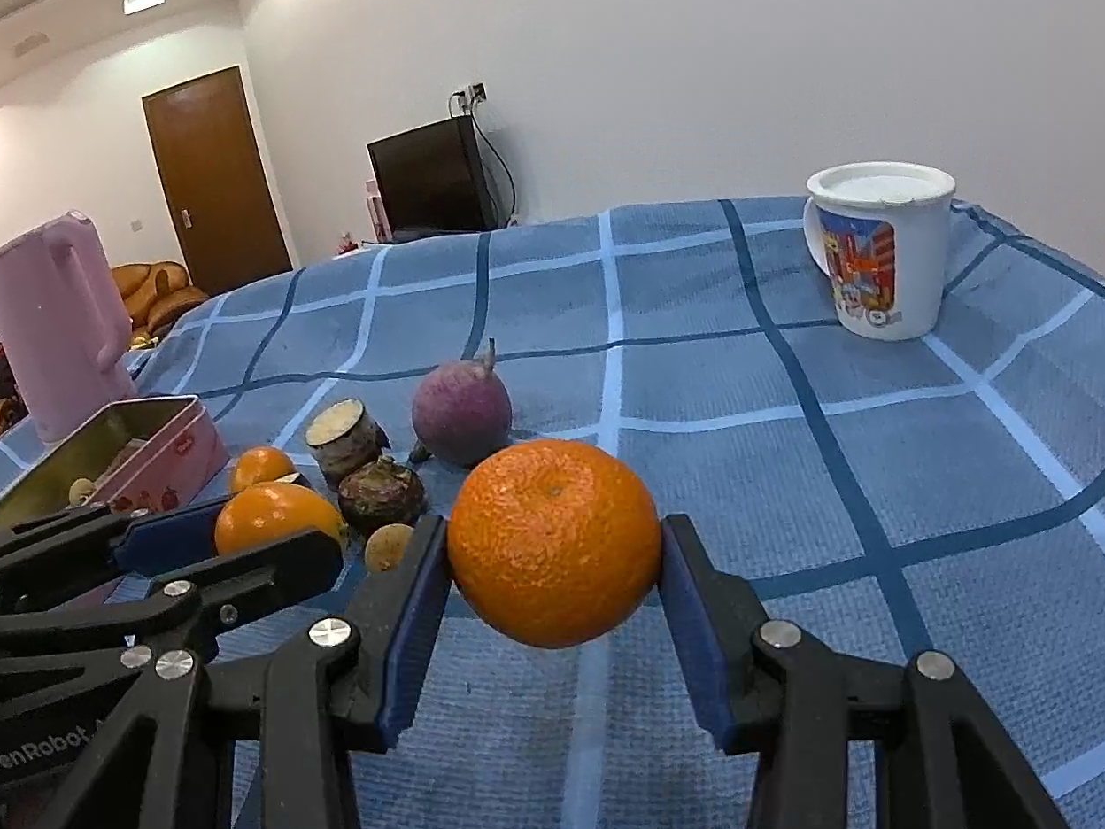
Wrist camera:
Question: Horizontally, relative to the bigger mandarin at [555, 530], is the white mug left or right in the picture?
Answer: right

Question: Is the bigger mandarin skinnier than 100 mm?
Answer: Yep.

Question: From what you can see on screen, is the bigger mandarin up or down from the white mug?
Answer: down

Question: If the robot picked up the white mug and set it down at the bigger mandarin, would the object move farther from the camera or closer to the camera?
Answer: closer

